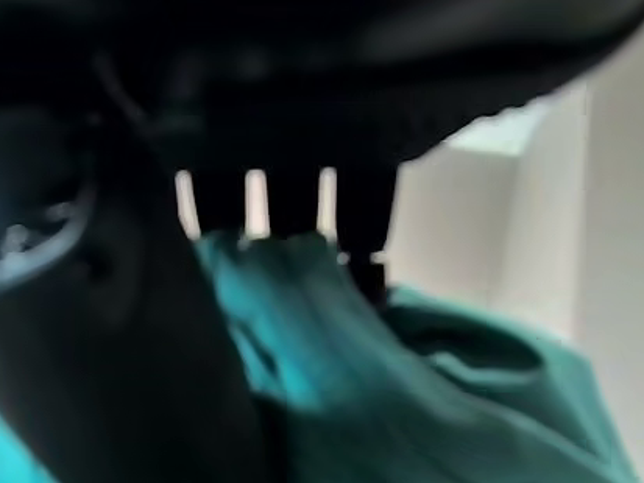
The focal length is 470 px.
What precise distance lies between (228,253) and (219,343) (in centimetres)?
3.4

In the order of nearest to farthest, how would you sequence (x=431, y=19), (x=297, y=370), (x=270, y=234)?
(x=431, y=19)
(x=297, y=370)
(x=270, y=234)

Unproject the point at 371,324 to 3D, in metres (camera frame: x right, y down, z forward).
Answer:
(0.009, 0.016, 0.091)

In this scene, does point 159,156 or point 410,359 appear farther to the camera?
point 410,359

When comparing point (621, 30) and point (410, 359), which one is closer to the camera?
point (621, 30)

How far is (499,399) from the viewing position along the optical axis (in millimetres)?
93

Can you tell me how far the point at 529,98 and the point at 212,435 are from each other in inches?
2.57

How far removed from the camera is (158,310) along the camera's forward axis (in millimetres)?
61

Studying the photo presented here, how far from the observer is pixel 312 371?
86 mm

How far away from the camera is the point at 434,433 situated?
0.082 meters

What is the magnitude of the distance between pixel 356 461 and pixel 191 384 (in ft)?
0.117

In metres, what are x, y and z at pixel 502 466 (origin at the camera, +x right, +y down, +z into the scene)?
(0.032, 0.040, 0.082)

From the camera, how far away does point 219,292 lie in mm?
92

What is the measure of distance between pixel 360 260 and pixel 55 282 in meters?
0.082

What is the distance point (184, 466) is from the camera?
69mm

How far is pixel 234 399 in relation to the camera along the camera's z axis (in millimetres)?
72

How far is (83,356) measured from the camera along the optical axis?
5.7 centimetres

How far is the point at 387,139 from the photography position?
0.073 meters

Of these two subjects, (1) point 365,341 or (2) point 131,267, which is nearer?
(2) point 131,267

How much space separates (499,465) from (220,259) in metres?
0.064

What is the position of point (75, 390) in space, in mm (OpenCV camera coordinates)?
(-33, 20, 59)

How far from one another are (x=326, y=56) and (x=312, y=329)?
51mm

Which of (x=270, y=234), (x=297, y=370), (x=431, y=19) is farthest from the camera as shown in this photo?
(x=270, y=234)
